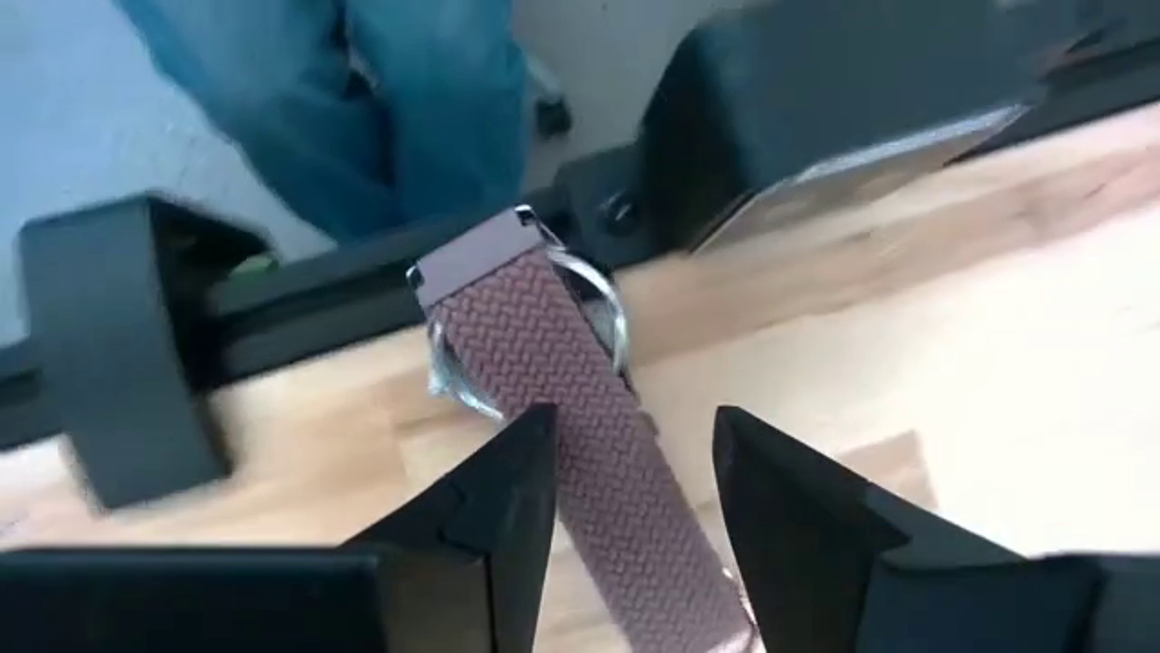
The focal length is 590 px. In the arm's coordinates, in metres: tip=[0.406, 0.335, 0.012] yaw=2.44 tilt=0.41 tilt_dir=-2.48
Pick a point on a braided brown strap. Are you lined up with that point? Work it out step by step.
Braided brown strap: pixel (517, 329)
Going straight down, the gripper lands at: (637, 431)
Error right in the picture ≈ -0.021 m
Error up in the picture ≈ 0.019 m
Picture right, in the arm's axes = (cos(yaw), sin(yaw)) = (cos(2.44), sin(2.44)) = (-0.764, 0.645)
Picture up, in the arm's axes = (-sin(yaw), cos(yaw)) = (-0.645, -0.764)
Move = error right * picture right + error up * picture up = -0.021 * (-0.764, 0.645) + 0.019 * (-0.645, -0.764) = (0.004, -0.028) m
Target = tip + move = (0.406, 0.335) + (0.004, -0.028) = (0.410, 0.307) m
Distance to move = sqrt(0.004^2 + (-0.028)^2) = 0.028 m
Lined up (within 0.02 m)? 0.028 >= 0.02, so no
